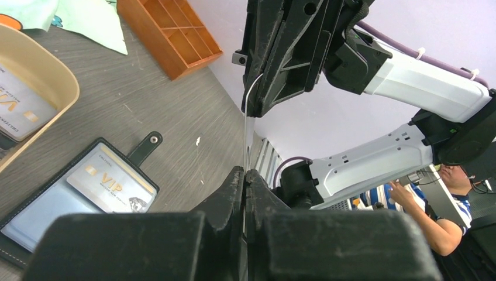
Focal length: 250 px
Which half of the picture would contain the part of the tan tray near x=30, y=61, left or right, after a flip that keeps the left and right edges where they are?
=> left
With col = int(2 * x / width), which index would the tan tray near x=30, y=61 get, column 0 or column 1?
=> column 0
